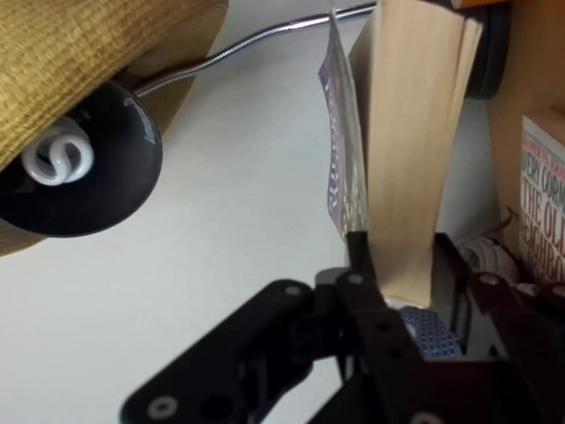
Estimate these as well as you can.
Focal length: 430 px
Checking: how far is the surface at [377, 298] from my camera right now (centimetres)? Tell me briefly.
Looking through the camera, the surface at [377, 298] is about 11.5 cm away.
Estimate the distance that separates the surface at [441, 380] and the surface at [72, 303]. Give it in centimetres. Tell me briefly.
Measured point to point, the surface at [441, 380] and the surface at [72, 303] are 59.3 cm apart.
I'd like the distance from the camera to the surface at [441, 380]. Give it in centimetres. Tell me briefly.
Looking through the camera, the surface at [441, 380] is about 8.2 cm away.
